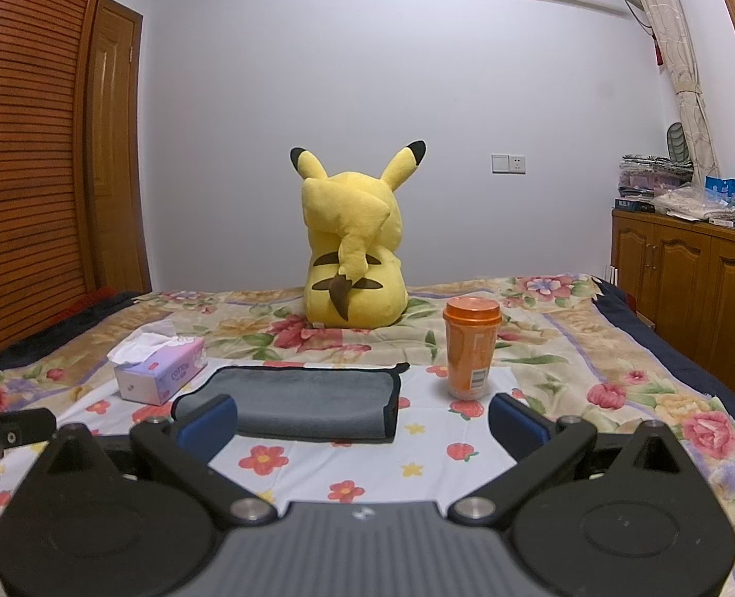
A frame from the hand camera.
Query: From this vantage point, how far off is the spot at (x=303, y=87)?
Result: 1.7 m
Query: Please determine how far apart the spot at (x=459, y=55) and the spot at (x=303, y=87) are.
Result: 0.8 m
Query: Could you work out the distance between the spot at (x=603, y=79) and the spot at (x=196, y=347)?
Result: 2.2 m
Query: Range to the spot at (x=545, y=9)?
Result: 1.4 m
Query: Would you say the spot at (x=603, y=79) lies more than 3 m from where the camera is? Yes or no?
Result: no
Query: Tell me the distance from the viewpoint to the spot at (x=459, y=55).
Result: 1.6 m
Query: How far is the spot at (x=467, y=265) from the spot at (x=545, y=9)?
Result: 1.5 m
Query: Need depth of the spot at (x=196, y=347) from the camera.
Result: 0.6 m
